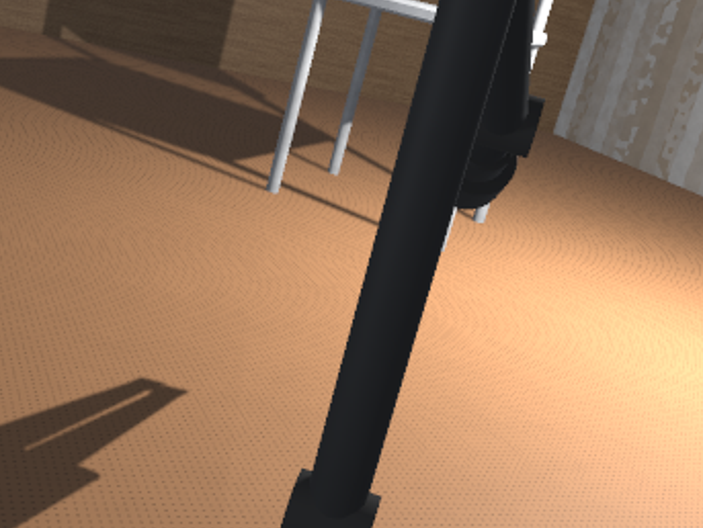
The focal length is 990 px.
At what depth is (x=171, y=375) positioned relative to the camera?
3.763ft

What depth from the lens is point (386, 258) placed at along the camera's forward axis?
0.635 meters

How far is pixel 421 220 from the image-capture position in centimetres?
62.0

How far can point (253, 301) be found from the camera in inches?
57.23

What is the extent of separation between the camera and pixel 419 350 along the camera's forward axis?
1450 mm

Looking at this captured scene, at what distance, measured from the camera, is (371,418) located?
2.229 ft

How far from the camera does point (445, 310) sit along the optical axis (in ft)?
5.469
